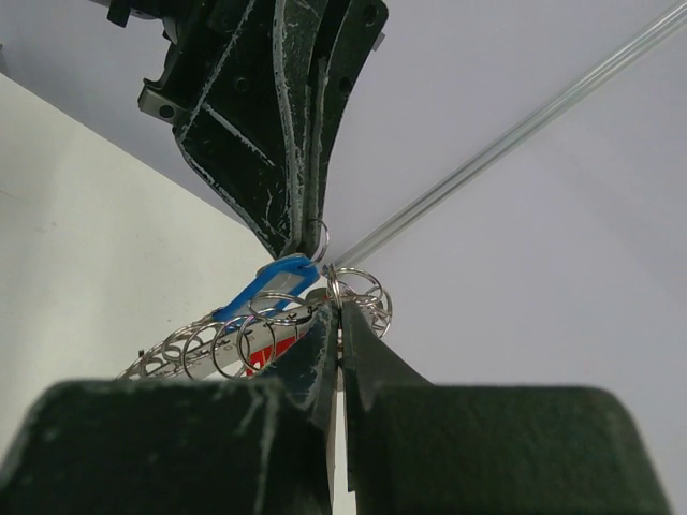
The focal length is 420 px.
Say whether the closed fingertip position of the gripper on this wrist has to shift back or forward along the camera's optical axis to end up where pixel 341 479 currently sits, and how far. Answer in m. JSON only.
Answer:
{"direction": "back", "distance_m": 0.055}

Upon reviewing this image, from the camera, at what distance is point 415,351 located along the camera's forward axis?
81.0cm

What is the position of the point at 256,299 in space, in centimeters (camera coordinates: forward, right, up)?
(14.6, -3.1, -1.4)

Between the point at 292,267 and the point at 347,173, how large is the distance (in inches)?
28.71

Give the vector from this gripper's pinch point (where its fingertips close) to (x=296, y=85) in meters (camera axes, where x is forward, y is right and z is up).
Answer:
(0.007, -0.017, 0.084)

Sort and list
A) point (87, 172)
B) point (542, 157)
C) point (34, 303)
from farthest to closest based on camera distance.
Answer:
point (542, 157)
point (87, 172)
point (34, 303)

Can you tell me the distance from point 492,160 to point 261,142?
811 millimetres

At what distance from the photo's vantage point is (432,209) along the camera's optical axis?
3.086 ft

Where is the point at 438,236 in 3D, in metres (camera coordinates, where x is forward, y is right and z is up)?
(0.897, 0.200, 0.051)

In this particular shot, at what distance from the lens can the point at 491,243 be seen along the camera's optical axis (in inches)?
31.92

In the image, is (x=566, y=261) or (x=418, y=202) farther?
(x=418, y=202)

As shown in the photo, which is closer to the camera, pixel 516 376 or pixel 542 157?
pixel 516 376

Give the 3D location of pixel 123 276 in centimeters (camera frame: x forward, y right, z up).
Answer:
(49.5, -26.4, -1.9)

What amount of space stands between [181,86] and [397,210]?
2.649 ft

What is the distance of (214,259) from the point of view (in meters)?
0.67

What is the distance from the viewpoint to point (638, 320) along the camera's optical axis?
0.61m

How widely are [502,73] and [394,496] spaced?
883 millimetres

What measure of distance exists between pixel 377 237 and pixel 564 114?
0.46m

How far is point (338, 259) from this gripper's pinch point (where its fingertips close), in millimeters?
879

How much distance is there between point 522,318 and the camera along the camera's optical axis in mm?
712

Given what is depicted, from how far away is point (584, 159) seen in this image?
2.499ft

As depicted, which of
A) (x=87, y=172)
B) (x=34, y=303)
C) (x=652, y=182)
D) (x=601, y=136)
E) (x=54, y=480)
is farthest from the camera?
(x=601, y=136)

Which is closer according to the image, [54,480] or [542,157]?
[54,480]

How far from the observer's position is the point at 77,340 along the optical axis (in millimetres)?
400

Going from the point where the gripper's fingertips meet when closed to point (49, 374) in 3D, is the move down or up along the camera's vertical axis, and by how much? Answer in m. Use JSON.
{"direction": "down", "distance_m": 0.083}

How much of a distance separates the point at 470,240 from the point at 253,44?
2.409ft

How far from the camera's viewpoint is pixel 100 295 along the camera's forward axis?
45.1 centimetres
